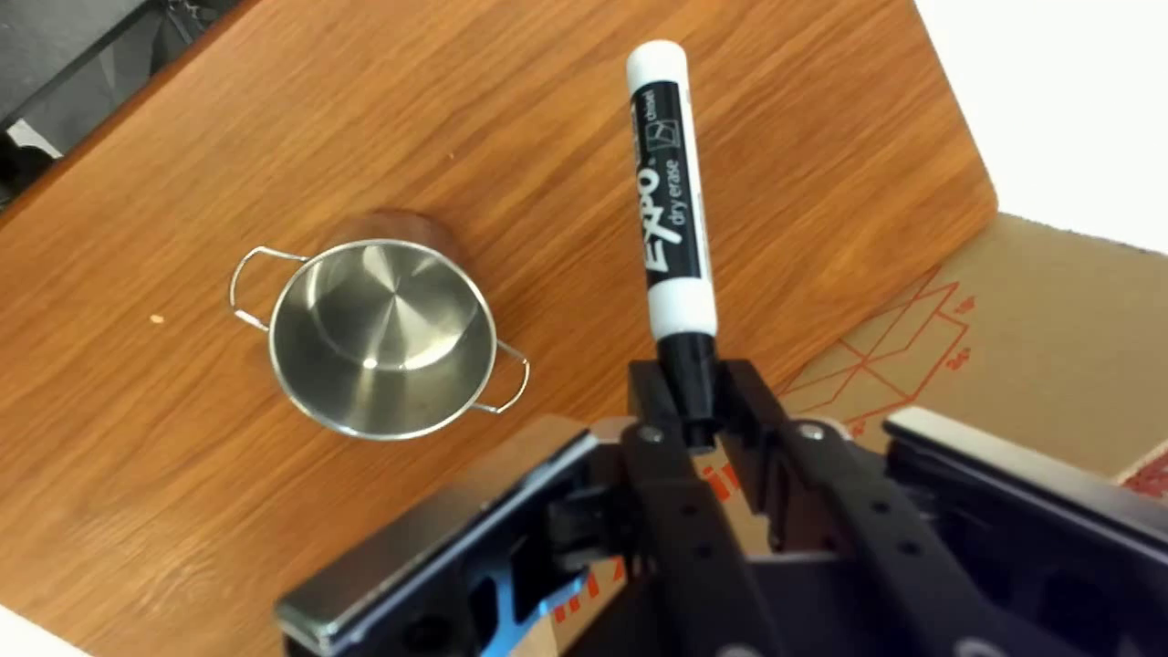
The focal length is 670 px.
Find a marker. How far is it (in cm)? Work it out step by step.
Position in the image: (683, 313)
Opposite edges: (642, 234), (704, 227)
Size in pixels = √((704 − 642)² + (234 − 227)²) = 62 px
Real size ≈ 1.6 cm
Depth = focal length × real size ÷ size in pixels = 670 × 1.6 ÷ 62 = 17.3 cm
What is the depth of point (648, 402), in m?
0.144
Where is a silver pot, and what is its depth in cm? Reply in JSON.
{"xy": [383, 340], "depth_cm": 36.1}
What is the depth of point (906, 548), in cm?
9.0
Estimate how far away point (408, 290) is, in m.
0.357
